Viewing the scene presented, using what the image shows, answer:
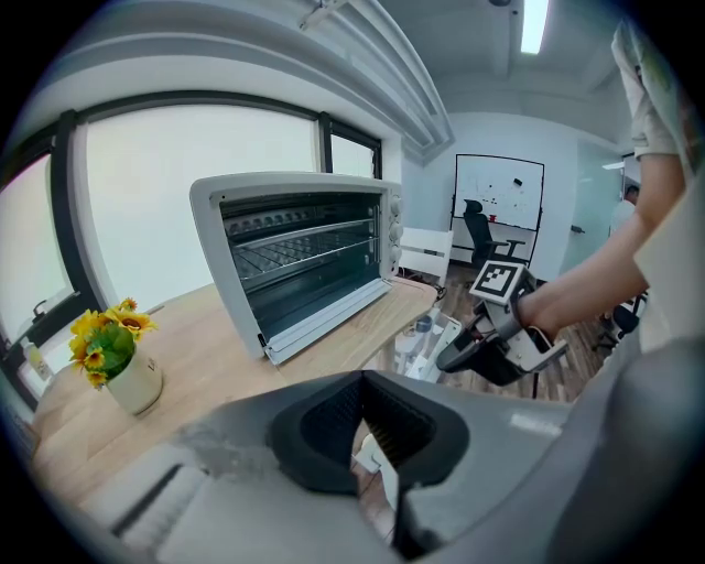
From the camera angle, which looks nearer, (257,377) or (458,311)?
(257,377)

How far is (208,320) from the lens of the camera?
0.348m

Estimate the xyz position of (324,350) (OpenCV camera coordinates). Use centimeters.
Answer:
(-5.4, 11.0, 27.1)

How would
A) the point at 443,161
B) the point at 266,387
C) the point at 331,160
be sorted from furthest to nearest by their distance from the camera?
the point at 443,161 > the point at 331,160 > the point at 266,387

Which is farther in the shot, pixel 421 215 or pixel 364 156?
pixel 421 215

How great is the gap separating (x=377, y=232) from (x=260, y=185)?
281mm

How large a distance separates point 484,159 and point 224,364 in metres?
2.875

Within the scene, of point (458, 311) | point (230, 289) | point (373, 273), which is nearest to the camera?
point (230, 289)

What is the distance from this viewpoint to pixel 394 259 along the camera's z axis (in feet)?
1.403

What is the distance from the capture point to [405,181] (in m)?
1.822

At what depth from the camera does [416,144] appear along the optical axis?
6.118ft

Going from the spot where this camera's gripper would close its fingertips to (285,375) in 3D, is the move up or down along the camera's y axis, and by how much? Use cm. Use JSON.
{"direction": "down", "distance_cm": 8.2}

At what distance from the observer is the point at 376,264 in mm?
431

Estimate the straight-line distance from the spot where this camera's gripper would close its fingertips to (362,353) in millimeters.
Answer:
167

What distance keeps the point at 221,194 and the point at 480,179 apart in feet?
8.682

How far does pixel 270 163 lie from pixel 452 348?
139.1cm

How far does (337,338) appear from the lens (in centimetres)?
29.6

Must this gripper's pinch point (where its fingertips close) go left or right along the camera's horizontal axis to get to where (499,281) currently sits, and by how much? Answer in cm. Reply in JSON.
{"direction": "right", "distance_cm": 19.2}

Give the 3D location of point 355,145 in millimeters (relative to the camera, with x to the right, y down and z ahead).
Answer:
(-6, -1455, 1413)

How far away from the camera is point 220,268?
0.534 feet

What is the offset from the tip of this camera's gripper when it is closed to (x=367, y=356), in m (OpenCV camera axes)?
(0.011, 0.062, 0.151)

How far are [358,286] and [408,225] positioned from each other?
2.091 meters

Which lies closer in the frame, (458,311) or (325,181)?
(325,181)

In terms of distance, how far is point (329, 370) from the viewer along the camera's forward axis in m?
0.236

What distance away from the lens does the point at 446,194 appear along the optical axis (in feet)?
6.971

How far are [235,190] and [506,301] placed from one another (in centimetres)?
34.7

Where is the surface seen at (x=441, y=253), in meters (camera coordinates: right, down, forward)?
(0.432, -0.166, 0.779)
